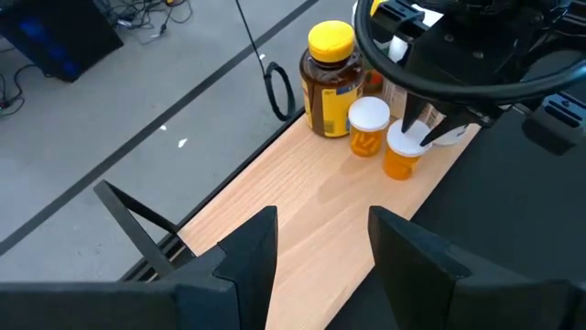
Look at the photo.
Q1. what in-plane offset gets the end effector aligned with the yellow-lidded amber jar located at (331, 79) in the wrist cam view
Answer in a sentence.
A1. Relative to where the gripper currently aims, the yellow-lidded amber jar located at (331, 79) lies 28 mm to the right and 36 mm up.

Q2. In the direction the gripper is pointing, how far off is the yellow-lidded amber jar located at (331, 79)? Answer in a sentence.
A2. In the pointing direction, the distance still to close between the jaws and the yellow-lidded amber jar located at (331, 79) is 229 mm.

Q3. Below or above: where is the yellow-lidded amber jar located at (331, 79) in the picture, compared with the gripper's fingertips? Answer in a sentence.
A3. In the picture, the yellow-lidded amber jar located at (331, 79) is above the gripper's fingertips.

